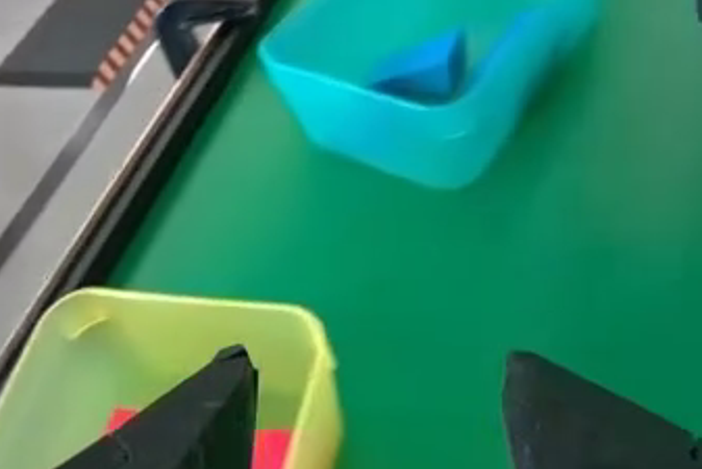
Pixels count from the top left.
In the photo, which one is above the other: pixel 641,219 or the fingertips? Pixel 641,219.
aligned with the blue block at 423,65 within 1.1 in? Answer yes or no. No.
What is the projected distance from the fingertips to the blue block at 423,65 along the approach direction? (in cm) 29.5
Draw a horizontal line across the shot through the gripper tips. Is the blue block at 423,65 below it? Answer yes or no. No.
